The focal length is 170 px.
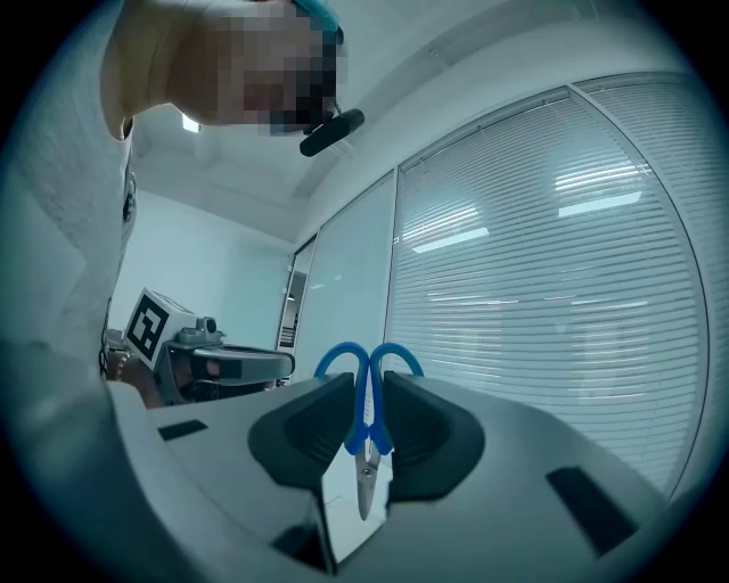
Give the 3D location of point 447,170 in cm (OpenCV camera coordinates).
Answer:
(39.9, -58.8, 70.0)

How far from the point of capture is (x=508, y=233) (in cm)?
44.5

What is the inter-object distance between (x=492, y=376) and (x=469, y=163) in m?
0.85

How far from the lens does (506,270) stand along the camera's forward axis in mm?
433

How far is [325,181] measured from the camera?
2142mm

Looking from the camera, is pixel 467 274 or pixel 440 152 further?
pixel 440 152

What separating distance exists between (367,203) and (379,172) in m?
0.26

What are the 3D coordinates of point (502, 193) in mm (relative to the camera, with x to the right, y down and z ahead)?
(494, -350, 475)

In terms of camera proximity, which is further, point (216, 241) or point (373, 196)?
point (216, 241)

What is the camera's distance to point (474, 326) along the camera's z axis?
0.47 m

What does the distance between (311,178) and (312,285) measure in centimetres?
185.0

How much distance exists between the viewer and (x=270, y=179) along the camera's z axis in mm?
2195

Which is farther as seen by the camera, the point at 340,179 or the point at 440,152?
the point at 340,179

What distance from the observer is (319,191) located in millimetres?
2200

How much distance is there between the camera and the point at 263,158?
6.139 ft

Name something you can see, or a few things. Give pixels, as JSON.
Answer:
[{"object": "scissors", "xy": [365, 425]}]

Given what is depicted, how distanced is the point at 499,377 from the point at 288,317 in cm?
232.5

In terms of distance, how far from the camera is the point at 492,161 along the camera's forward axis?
0.52m
